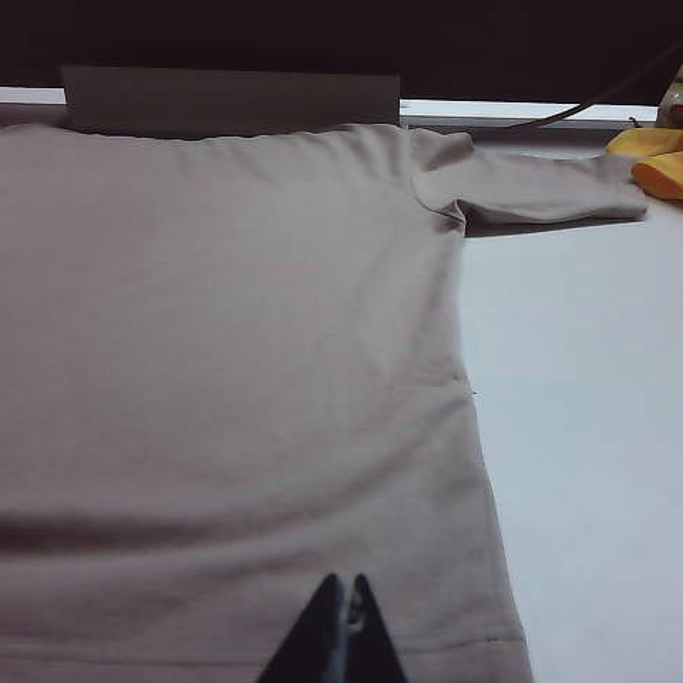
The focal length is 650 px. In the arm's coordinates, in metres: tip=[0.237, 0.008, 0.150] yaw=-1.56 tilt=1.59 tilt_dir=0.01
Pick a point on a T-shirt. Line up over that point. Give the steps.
T-shirt: pixel (195, 357)
Where the gripper would land: below the image
Gap right in the image ≈ -0.116 m
Gap up in the image ≈ 0.246 m
Image right, in the arm's axes = (cos(yaw), sin(yaw)) = (cos(-1.56), sin(-1.56)) = (0.011, -1.000)
Image up, in the arm's axes = (-sin(yaw), cos(yaw)) = (1.000, 0.011)
Move = gap right · image right + gap up · image up = -0.116 · (0.011, -1.000) + 0.246 · (1.000, 0.011) = (0.245, 0.119) m
New position = tip + move = (0.237, 0.008) + (0.245, 0.119) = (0.482, 0.127) m
Length of the move = √(0.245² + 0.119²) = 0.272 m
Lined up before the move (within 0.02 m)? 0.272 ≥ 0.02, so no
